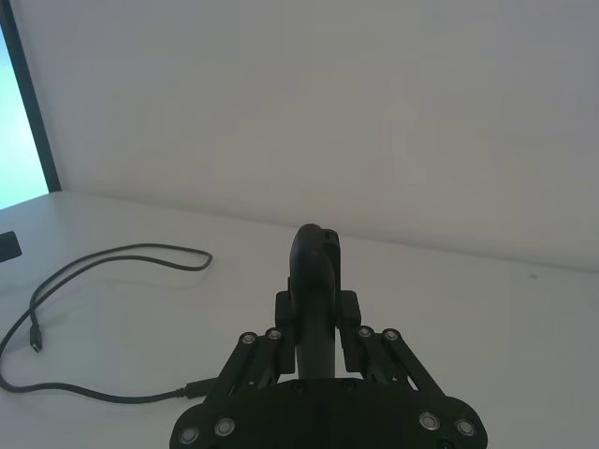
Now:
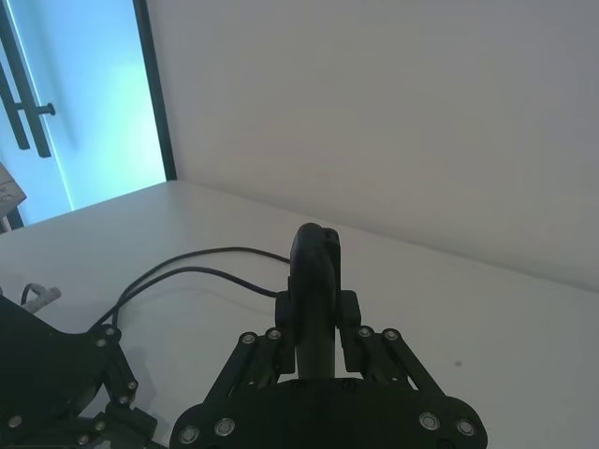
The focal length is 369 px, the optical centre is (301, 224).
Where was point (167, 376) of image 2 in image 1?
[97, 352]
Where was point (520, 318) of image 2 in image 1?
[370, 266]
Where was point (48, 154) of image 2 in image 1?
out of view
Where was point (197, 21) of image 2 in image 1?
[72, 33]
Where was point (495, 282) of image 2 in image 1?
[353, 244]
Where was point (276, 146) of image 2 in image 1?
[166, 150]
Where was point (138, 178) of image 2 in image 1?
[8, 191]
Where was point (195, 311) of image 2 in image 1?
[111, 299]
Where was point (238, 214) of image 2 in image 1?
[136, 215]
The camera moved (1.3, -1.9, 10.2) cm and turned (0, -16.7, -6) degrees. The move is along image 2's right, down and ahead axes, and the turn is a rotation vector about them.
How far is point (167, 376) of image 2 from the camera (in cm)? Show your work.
In image 1: (97, 352)
Lens distortion: small
Corrected for the turn = (97, 352) rotated by (0, 16.7, 6) degrees = (210, 324)
Shift in y = 324 - 376 = -52 px
Pixels from centre = 324 - 224 = 100 px
Depth = (focal length * move down - pixels from centre * move ahead) / shift = (369 * (-1.9) - 100 * 10.2) / (-52) = (-701.1 - 1020) / (-52) = -1721.1 / (-52) = 33.1 cm
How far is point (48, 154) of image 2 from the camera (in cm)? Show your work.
In image 1: out of view, so can't triangulate
Depth: about 123.7 cm
